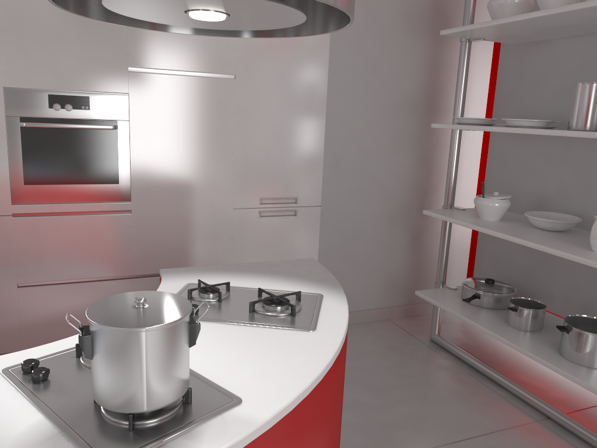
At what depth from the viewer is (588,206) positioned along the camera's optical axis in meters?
2.73

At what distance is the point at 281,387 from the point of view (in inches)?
43.1

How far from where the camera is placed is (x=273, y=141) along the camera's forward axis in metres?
3.20

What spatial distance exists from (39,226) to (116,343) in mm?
2192

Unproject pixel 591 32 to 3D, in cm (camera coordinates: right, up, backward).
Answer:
(147, 96, -260)

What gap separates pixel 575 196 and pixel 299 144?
1606mm

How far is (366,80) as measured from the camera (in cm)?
336

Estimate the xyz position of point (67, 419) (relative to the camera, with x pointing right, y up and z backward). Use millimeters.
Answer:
(-421, -356, -942)

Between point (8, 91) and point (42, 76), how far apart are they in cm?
18

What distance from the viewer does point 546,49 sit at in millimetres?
2933

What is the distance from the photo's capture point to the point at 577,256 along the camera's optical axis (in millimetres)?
2154

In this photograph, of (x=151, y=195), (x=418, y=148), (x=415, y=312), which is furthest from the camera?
(x=415, y=312)

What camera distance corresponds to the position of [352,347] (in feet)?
10.9

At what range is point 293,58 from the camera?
314 cm

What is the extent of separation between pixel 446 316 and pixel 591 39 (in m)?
2.11

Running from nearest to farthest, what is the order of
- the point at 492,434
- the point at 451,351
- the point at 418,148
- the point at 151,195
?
the point at 492,434
the point at 151,195
the point at 451,351
the point at 418,148

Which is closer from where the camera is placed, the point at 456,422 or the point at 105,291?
the point at 456,422

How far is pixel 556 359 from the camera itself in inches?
92.4

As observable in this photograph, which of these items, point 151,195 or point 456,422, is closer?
point 456,422

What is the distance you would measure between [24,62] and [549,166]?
113 inches

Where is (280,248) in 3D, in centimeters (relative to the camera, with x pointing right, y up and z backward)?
(-12, -16, -337)

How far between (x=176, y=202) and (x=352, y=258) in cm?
128

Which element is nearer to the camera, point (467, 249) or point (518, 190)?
point (518, 190)
